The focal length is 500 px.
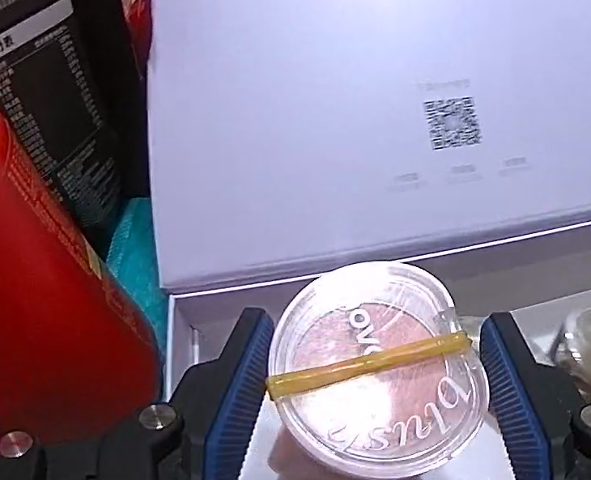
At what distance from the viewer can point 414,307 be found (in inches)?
4.81

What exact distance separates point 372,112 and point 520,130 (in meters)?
0.06

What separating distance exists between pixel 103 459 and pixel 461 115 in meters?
0.16

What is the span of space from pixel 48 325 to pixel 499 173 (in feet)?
0.53

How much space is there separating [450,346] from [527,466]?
0.138 ft

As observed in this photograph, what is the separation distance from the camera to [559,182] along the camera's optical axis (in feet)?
0.55

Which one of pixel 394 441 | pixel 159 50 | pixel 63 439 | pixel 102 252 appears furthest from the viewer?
pixel 102 252

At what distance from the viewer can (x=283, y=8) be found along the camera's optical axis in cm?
18.2

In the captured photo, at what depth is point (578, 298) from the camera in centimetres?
20.4

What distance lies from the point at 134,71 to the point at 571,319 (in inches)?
8.66

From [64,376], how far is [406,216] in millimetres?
130

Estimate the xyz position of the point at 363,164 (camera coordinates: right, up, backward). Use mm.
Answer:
(24, 26, -172)

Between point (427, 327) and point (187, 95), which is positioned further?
point (187, 95)

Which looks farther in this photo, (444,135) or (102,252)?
(102,252)

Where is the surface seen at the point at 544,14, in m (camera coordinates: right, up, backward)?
(0.104, 0.095, -0.176)

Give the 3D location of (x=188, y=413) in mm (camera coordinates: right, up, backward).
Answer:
(-21, -32, -88)

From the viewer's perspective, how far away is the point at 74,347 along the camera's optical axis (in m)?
0.15

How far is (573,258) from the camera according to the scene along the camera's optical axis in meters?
0.18

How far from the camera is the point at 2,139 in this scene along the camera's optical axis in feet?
0.42

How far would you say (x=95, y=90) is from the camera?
0.701 feet

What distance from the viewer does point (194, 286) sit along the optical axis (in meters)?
0.17

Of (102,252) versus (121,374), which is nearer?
(121,374)

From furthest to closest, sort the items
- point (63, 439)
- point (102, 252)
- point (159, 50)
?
point (102, 252) > point (159, 50) > point (63, 439)
